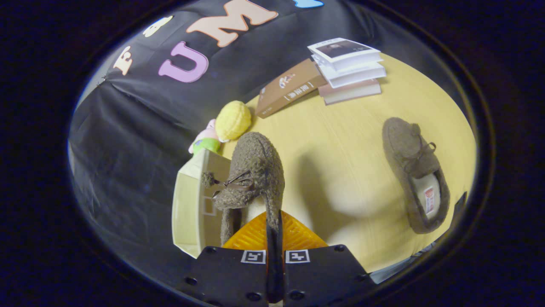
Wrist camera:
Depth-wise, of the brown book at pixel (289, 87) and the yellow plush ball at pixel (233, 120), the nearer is the brown book.
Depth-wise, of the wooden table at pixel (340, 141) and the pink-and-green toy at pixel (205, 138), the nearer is the wooden table.
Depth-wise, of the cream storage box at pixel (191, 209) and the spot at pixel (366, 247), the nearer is the spot at pixel (366, 247).
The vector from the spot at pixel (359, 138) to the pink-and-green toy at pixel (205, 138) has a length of 55.7 centimetres.
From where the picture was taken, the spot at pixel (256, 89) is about 73.0 centimetres away.
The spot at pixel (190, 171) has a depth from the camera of 37.3 centimetres.
